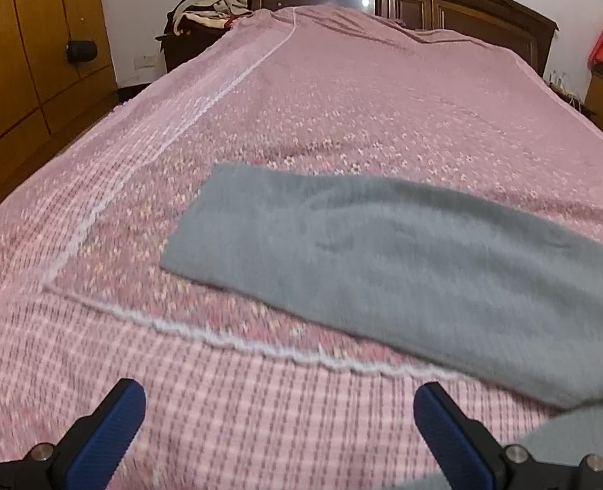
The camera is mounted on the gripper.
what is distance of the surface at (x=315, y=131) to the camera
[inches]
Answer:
Looks like 14.5 in.
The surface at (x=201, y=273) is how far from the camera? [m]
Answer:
The depth is 0.205 m.
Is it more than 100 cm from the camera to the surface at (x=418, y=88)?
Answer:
Nope.
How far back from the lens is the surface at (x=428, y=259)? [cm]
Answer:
Approximately 22.2 cm.
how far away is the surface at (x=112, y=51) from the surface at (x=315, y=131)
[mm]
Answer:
The distance is about 2294 mm.
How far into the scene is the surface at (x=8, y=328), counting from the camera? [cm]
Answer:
Maybe 16.1 cm.
